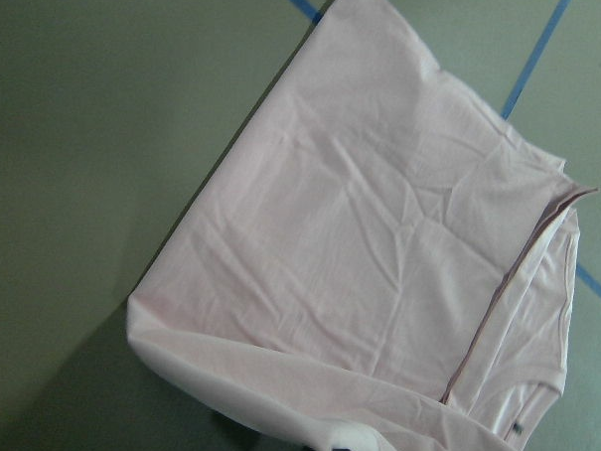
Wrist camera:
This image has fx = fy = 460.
Operator: depth from camera for the point at 267,340
Answer in meters.
Robot: 0.333
Operator: depth from camera for the point at 364,50
Answer in meters.
Robot: 0.365
Operator: depth from camera for the point at 134,131
Answer in meters.
Robot: 0.301
Operator: depth from camera for the point at 500,356
Answer in meters.
Robot: 0.419
